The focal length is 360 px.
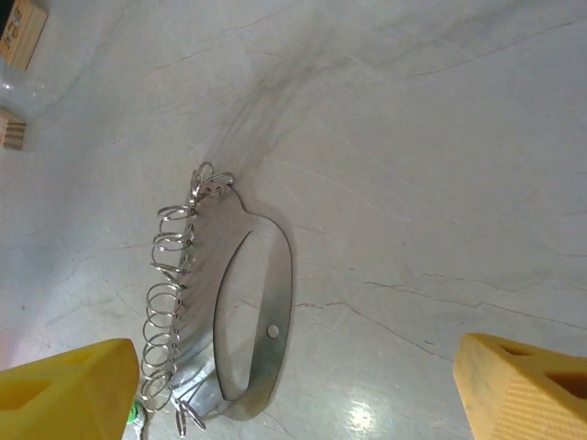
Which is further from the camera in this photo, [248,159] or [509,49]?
[248,159]

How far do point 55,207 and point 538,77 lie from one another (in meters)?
0.354

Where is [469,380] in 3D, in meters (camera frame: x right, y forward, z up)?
(0.044, 0.087, -0.039)

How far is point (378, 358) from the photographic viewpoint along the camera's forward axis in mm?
173

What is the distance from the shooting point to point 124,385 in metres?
0.088

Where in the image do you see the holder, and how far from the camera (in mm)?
[275,303], 201 mm

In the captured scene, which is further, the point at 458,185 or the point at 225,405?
the point at 225,405

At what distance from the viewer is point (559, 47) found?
0.450 feet

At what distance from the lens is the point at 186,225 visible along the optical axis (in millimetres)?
235

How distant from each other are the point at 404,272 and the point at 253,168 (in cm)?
10.1

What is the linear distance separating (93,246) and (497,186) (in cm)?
28.3

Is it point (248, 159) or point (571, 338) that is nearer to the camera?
point (571, 338)

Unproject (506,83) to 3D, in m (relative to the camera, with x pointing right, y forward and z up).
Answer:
(0.089, 0.146, 0.056)

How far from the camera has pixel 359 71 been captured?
17.6cm

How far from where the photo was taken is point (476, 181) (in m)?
0.152

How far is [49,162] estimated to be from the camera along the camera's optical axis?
320 millimetres

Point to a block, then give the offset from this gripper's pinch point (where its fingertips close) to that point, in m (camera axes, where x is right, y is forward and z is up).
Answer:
(17, 27), offset (-0.243, 0.226, 0.208)

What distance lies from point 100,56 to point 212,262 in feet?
0.636

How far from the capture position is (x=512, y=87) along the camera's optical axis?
145mm
